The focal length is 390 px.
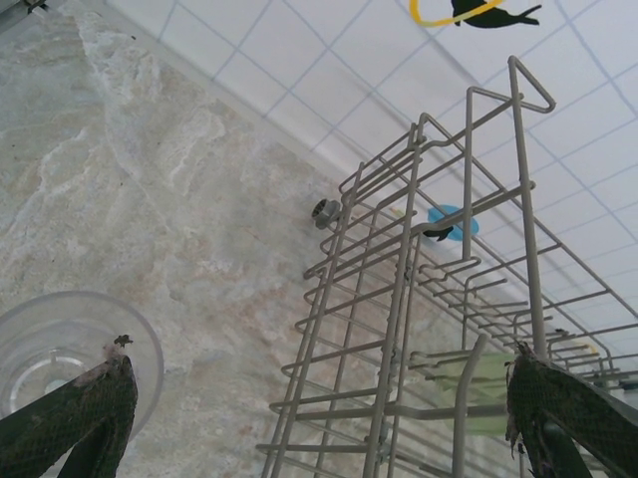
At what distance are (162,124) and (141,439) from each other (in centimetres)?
27.5

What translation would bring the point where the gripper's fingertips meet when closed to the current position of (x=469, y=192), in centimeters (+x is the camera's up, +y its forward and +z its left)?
(6.3, 15.0, -9.4)

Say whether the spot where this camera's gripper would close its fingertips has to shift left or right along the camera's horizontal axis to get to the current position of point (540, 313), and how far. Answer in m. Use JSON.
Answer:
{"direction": "right", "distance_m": 0.092}

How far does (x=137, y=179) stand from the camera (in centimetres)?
34.0

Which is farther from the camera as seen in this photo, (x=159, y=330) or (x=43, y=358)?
(x=159, y=330)

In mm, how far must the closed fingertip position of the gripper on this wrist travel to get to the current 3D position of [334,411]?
145

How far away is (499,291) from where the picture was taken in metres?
0.66

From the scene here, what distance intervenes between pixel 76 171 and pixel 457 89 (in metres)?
0.38

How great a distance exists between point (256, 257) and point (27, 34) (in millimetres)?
276

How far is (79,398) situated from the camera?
74 mm

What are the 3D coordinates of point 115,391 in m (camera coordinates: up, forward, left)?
(-0.034, 0.086, 0.045)

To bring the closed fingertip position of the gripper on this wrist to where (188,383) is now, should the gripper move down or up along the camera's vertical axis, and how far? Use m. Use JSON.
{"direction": "down", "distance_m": 0.077}

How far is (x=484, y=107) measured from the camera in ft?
1.41

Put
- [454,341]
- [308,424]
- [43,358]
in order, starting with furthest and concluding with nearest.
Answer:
[454,341]
[308,424]
[43,358]

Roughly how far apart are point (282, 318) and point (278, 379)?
5.7 centimetres

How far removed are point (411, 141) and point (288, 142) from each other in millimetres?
207

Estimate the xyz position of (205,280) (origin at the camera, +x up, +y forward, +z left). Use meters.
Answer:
(-0.034, 0.342, 0.098)

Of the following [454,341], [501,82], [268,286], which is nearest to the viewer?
[268,286]

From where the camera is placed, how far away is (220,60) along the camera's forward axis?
1.463 ft

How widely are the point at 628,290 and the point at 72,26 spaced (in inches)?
32.65

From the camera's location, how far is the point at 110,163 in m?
0.33

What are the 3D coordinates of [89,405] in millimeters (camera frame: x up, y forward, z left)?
(-33, 77, 46)

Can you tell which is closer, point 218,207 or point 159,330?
point 159,330

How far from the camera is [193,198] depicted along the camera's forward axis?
1.203 feet

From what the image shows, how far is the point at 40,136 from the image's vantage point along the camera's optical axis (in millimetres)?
306

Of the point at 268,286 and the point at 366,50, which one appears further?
the point at 366,50

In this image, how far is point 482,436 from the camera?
1.558 feet
